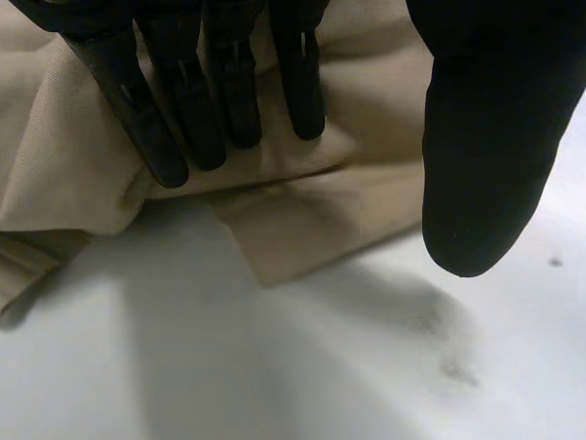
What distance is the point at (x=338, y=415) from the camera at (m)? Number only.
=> 0.180
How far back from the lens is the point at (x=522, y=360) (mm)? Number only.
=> 184
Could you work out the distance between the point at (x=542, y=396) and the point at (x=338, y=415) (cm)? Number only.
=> 9.6
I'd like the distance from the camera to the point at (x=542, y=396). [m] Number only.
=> 0.175
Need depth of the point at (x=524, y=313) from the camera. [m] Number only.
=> 0.195
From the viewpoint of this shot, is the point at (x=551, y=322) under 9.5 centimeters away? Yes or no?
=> no
